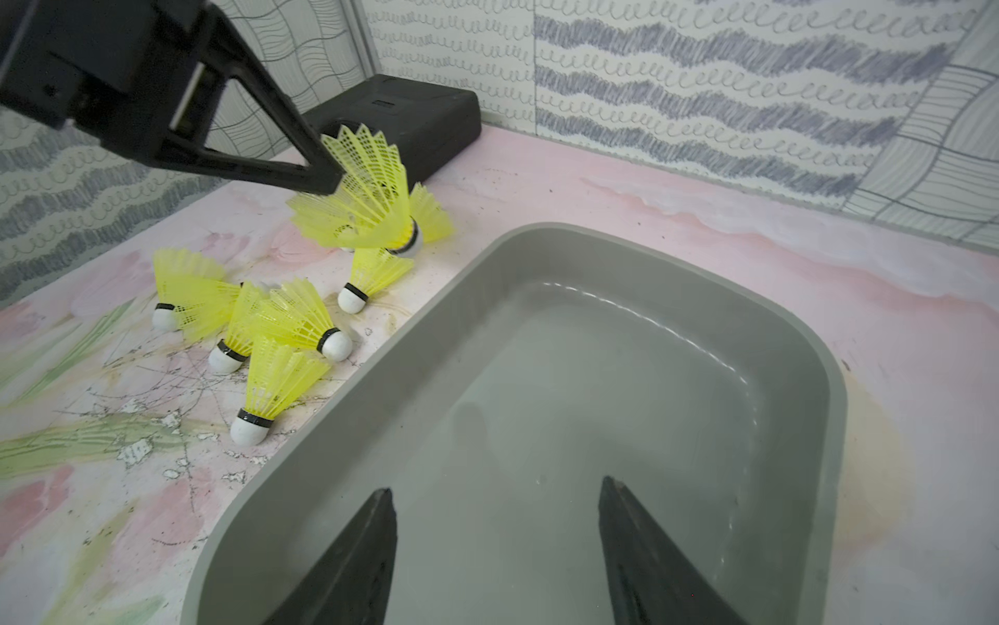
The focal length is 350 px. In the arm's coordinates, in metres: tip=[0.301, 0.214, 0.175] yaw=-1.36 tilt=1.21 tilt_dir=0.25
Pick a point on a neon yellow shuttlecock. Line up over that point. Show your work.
Neon yellow shuttlecock: pixel (286, 370)
Where the gripper would land: (518, 586)
Offset right in the image ≈ -0.179 m
Offset up in the image ≈ 0.124 m
Image right, in the arm's axes = (cos(yaw), sin(yaw)) = (cos(-1.36), sin(-1.36)) = (0.209, -0.978)
Image up, in the arm's axes = (-sin(yaw), cos(yaw)) = (0.978, 0.209)
Move = offset right · image right + offset up · image up = -0.179 · (0.209, -0.978) + 0.124 · (0.978, 0.209) = (0.084, 0.201) m
Goal = tip + move = (0.301, 0.214) + (0.084, 0.201) = (0.385, 0.415) m
Distance to move = √(0.084² + 0.201²) = 0.218 m
Lined up before the move (within 0.02 m)? 0.218 ≥ 0.02, so no
